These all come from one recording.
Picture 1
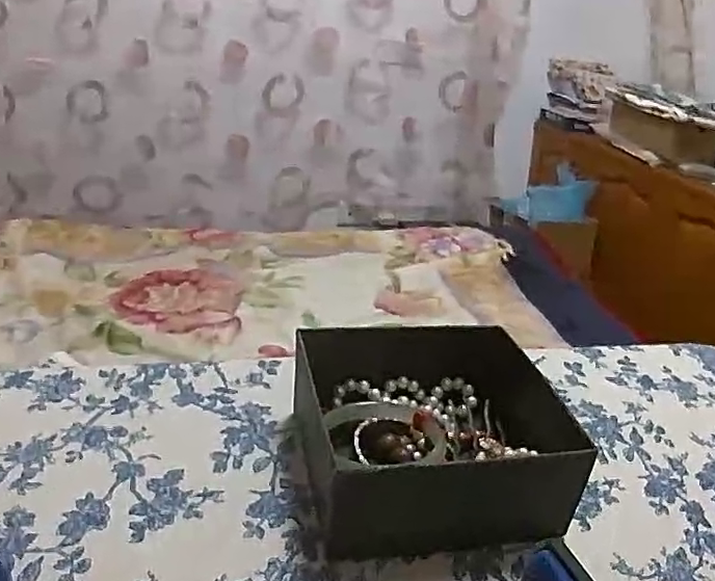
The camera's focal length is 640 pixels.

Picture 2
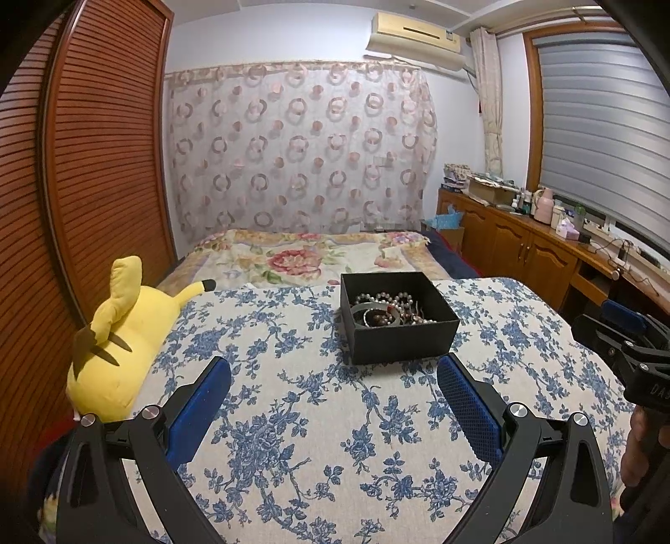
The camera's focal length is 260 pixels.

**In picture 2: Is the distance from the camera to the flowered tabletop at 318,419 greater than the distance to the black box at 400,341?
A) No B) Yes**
A

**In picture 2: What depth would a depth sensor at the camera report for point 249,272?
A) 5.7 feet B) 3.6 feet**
B

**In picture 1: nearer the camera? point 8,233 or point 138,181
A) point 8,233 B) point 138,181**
A

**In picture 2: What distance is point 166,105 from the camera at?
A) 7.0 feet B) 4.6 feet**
B

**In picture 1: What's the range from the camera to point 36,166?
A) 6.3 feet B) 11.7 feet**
A

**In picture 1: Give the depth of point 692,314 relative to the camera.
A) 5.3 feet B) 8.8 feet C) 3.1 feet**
A

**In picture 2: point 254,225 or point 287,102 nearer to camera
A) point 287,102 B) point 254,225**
A

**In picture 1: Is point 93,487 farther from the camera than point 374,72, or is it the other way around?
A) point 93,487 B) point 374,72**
B

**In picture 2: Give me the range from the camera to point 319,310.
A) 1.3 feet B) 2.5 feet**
A

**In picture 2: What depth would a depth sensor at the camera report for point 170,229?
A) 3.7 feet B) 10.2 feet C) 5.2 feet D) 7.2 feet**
A

